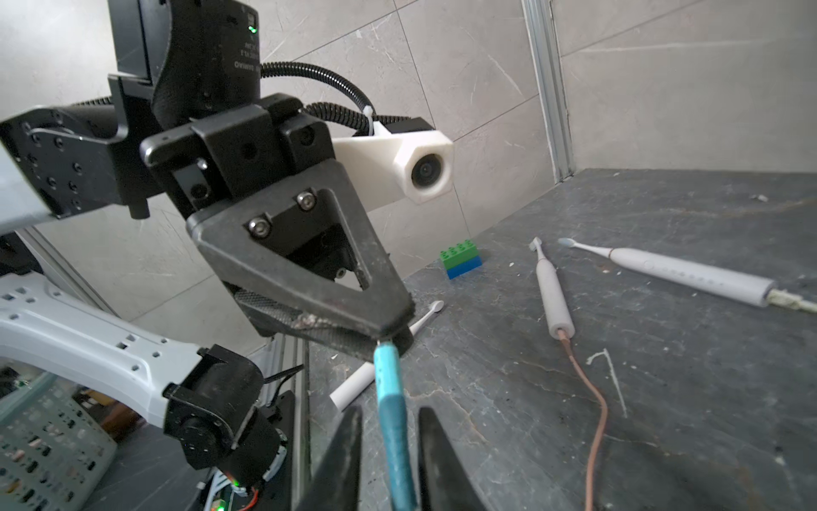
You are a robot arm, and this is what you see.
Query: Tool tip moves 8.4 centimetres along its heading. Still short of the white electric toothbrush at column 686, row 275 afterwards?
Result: Yes
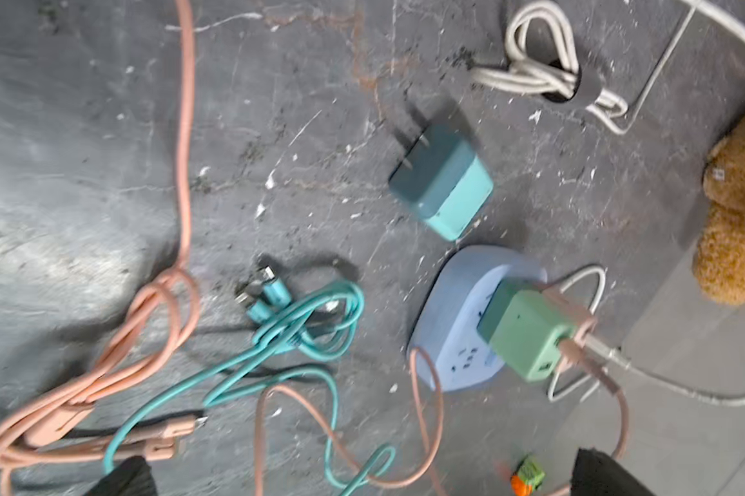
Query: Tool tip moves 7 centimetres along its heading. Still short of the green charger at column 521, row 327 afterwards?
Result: Yes
